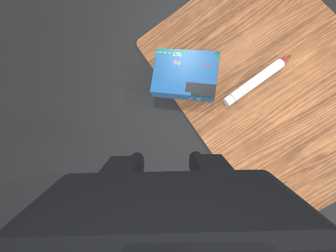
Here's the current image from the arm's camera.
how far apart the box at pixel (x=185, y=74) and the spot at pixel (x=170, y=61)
2.9 cm
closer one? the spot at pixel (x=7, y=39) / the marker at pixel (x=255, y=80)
the marker at pixel (x=255, y=80)
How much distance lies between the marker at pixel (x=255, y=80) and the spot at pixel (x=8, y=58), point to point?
44.4 cm
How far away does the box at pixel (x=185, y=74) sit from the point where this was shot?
20.7 cm
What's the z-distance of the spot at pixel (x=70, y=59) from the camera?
27.0 cm
